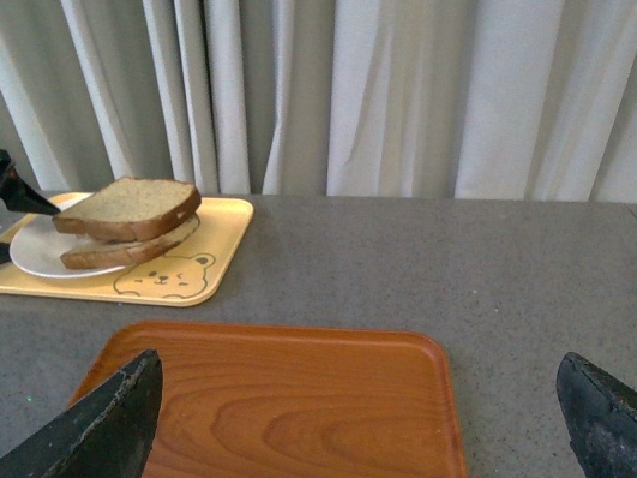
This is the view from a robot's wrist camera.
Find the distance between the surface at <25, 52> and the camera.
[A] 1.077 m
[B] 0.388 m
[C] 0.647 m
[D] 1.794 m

C

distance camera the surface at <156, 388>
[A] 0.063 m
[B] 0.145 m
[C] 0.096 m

C

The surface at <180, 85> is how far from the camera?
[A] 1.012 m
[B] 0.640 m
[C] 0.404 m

B

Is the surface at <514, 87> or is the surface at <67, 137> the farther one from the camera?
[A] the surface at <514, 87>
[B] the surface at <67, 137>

B

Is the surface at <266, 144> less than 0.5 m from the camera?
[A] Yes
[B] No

B

